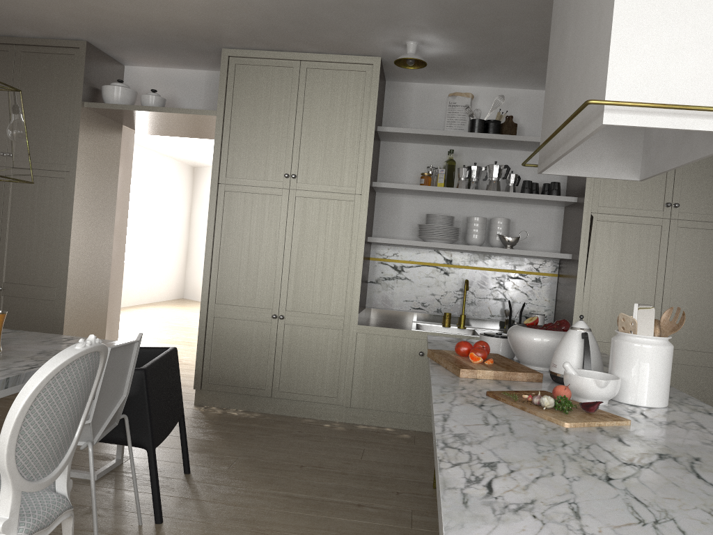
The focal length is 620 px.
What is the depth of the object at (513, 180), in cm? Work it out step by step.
Opposite edges: (513, 172), (506, 191)
Actual size ≈ 13.9 cm
Size in the image = √((513 - 506)² + (191 - 172)²) = 20 px
Distance = focal length · actual size / size in the image = 620 · 13.9 / 20 = 430.9 cm
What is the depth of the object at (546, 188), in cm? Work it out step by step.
Opposite edges: (521, 186), (560, 189)
Actual size ≈ 26.7 cm
Size in the image = √((560 - 521)² + (189 - 186)²) = 39 px
Distance = focal length · actual size / size in the image = 620 · 26.7 / 39 = 424.5 cm
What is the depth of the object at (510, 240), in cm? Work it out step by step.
Opposite edges: (497, 237), (528, 234)
Actual size ≈ 20.5 cm
Size in the image = √((528 - 497)² + (237 - 234)²) = 31 px
Distance = focal length · actual size / size in the image = 620 · 20.5 / 31 = 410.0 cm
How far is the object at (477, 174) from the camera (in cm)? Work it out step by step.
Opposite edges: (477, 163), (477, 189)
Actual size ≈ 18.1 cm
Size in the image = 189 - 163 = 26 px
Distance = focal length · actual size / size in the image = 620 · 18.1 / 26 = 431.6 cm
